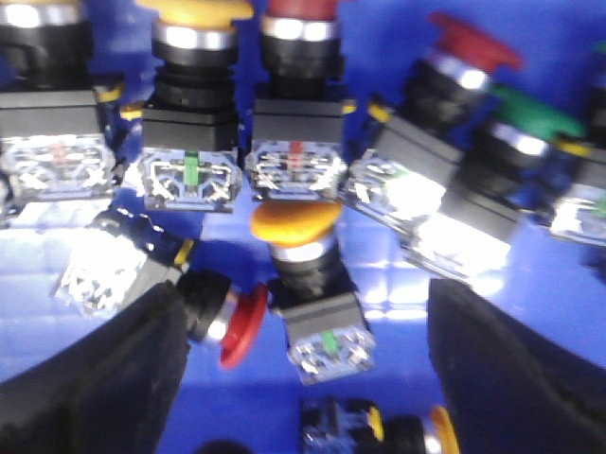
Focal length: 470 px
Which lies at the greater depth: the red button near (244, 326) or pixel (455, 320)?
red button near (244, 326)
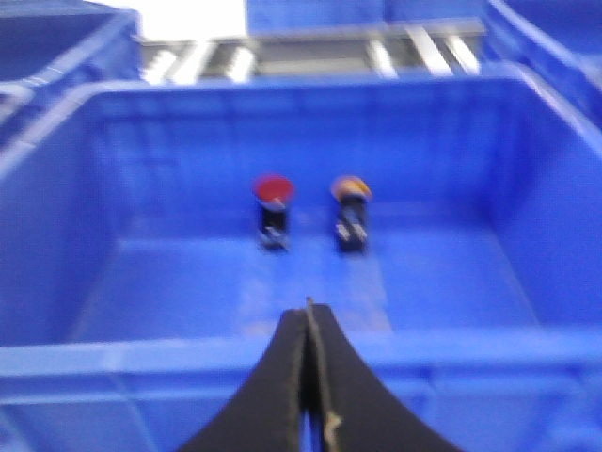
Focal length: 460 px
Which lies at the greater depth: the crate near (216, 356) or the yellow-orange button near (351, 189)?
yellow-orange button
